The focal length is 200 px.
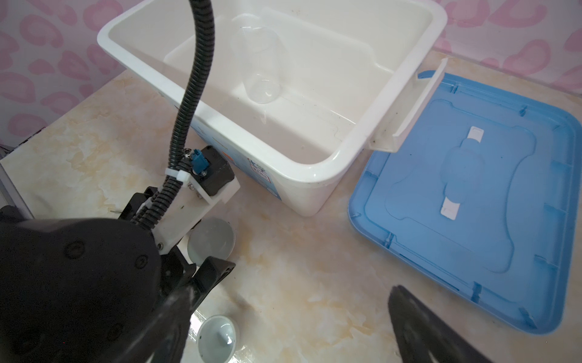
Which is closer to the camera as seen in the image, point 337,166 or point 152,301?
point 152,301

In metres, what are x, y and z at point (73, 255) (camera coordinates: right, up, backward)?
(-0.083, -0.026, -0.078)

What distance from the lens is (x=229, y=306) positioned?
0.857ft

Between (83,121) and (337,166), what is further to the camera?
(83,121)

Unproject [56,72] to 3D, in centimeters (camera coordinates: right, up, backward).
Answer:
(-53.6, 23.7, -46.8)

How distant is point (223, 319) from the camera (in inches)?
8.85

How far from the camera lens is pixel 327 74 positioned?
1.085 ft

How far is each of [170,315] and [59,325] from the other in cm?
3.8

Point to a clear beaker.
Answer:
(260, 75)

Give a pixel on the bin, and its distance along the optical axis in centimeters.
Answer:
(352,150), 14.0 centimeters

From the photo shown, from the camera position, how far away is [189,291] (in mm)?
93

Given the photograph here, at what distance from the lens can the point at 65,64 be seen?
0.474 metres

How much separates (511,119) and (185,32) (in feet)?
1.740

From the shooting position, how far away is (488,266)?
0.817ft

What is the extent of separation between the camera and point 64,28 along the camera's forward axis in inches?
17.61

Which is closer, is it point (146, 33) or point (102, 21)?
point (146, 33)

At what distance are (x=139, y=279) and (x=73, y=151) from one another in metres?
0.468

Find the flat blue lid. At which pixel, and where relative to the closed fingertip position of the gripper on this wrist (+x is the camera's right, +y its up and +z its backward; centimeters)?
(472, 188), offset (26.2, 4.2, -19.6)

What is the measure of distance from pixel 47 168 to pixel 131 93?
0.667ft

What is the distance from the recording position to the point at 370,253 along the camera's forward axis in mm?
272
